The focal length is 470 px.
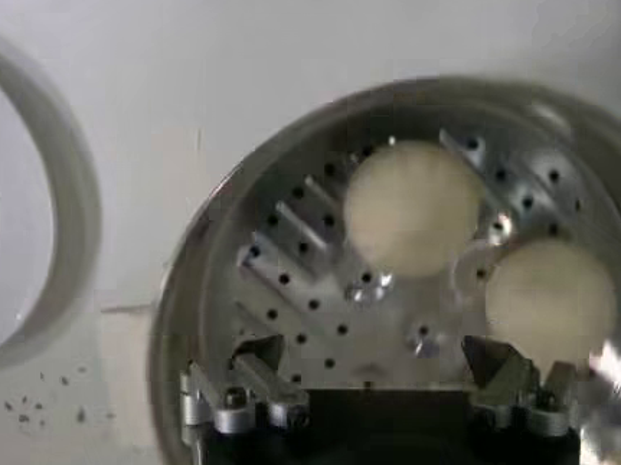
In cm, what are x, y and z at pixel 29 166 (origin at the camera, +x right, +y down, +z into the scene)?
(-23.6, -5.6, 41.8)

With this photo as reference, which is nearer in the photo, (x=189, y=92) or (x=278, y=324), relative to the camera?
(x=278, y=324)

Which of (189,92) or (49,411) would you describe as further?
(49,411)

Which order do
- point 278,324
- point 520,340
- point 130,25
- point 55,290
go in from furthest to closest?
point 55,290 > point 130,25 > point 278,324 > point 520,340

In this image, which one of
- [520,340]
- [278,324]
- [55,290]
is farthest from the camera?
[55,290]

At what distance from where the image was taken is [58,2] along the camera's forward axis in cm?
40.8

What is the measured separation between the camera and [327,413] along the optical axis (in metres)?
0.155

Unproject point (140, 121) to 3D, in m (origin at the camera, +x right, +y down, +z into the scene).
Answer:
(-0.147, -0.097, 0.425)

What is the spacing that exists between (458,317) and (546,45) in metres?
0.261

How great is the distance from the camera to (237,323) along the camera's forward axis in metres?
0.307

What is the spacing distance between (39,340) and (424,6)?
1.542 feet

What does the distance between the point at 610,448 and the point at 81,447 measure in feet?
1.582

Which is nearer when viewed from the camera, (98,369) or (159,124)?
(159,124)

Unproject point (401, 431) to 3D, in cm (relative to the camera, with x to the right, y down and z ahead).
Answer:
(2.9, 6.2, 14.5)

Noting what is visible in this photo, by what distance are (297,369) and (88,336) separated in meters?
0.260

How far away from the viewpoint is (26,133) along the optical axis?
40.8 cm

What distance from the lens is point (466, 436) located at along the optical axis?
0.142 metres

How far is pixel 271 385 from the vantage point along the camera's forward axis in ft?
0.528

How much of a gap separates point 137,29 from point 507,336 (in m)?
0.376

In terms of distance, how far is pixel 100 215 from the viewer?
1.461 feet

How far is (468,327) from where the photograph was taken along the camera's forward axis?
29.9 centimetres

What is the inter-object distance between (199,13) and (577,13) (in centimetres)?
32.3

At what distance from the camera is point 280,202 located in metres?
0.289
